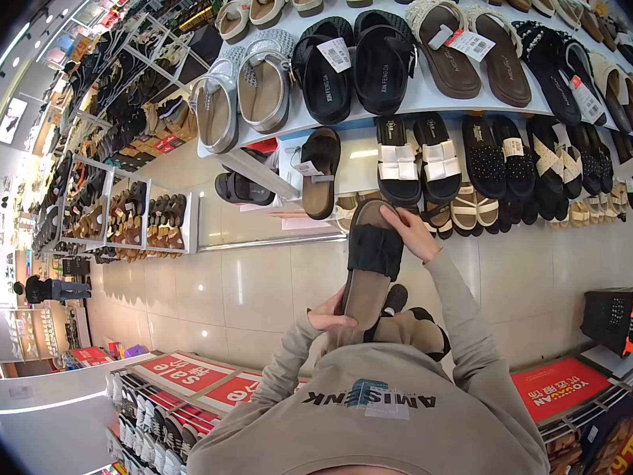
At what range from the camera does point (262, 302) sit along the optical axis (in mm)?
1627

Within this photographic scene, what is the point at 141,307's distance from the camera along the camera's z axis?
2.07m

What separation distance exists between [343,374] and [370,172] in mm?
468

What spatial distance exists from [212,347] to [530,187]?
85.23 inches

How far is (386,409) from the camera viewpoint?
252mm

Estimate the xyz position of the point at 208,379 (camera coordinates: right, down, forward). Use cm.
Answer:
(-70.2, 89.9, 126.1)

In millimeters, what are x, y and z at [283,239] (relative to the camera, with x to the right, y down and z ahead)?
(-217, 11, 1626)

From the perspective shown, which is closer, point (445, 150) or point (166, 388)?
point (445, 150)

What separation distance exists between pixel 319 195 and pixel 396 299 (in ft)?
3.09

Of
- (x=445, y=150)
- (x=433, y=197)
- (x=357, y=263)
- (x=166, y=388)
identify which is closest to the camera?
(x=357, y=263)

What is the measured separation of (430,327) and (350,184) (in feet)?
1.38

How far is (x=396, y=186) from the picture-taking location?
543mm

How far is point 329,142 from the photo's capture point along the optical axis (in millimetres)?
560

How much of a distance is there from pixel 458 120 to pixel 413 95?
15.58 inches

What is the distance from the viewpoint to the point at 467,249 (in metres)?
1.24

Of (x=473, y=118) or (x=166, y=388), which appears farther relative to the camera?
(x=166, y=388)

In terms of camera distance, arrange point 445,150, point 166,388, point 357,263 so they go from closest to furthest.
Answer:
1. point 357,263
2. point 445,150
3. point 166,388

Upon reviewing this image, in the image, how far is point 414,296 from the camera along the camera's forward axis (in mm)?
1311

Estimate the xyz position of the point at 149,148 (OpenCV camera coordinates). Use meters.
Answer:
(-1.780, -0.947, 2.023)

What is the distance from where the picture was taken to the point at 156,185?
6.537ft

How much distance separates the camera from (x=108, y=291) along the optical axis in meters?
2.50

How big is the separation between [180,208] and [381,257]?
6.124ft

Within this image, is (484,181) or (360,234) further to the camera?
(484,181)
